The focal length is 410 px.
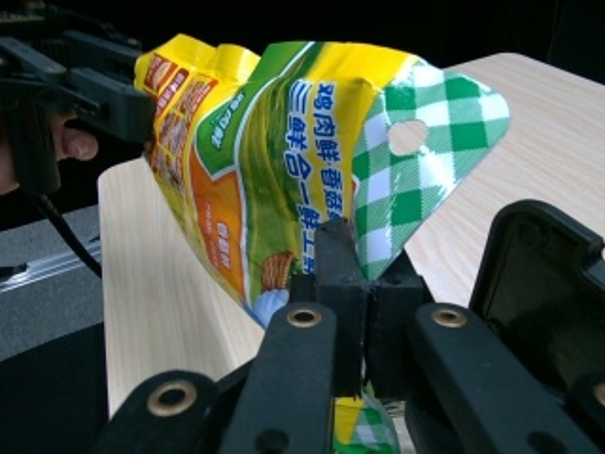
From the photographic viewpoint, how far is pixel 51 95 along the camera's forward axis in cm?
18.5

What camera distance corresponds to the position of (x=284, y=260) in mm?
149

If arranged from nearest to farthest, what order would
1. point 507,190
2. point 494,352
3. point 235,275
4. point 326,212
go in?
point 494,352
point 326,212
point 235,275
point 507,190

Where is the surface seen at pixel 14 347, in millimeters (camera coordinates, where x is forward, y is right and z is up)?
(1077, -743, -310)

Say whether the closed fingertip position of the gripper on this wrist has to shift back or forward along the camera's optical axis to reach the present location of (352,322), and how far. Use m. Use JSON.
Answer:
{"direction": "back", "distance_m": 0.033}

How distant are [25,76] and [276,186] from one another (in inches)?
5.39

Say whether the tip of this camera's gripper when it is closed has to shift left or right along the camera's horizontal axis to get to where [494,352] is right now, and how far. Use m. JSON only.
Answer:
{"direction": "right", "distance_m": 0.017}

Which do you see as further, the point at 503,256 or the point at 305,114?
the point at 503,256

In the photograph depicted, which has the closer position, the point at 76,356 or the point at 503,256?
the point at 503,256

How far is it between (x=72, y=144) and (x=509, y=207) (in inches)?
9.87

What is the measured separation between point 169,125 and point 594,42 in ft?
5.089

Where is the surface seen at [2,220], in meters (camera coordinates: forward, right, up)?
(1.236, -0.886, 0.020)

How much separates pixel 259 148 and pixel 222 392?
8.0 cm

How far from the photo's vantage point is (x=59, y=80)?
0.182 m

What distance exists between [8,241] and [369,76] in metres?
1.656

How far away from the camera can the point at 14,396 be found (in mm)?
353

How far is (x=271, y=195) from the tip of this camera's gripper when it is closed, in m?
0.036

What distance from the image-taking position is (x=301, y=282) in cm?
9.2

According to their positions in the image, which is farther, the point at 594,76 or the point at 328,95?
the point at 594,76

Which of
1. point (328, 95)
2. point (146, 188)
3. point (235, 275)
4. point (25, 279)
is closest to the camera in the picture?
point (328, 95)

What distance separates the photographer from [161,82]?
0.620 feet

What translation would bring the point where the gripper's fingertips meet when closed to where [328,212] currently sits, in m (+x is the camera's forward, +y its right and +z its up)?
(-0.001, -0.005, 0.010)

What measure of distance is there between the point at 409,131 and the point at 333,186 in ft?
1.282

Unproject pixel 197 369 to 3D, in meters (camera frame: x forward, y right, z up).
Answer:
(0.271, -0.068, -0.094)

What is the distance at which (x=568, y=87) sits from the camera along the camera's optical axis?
49.6 cm

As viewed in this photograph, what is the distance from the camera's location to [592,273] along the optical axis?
0.101 metres

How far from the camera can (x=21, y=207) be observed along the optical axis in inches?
48.47
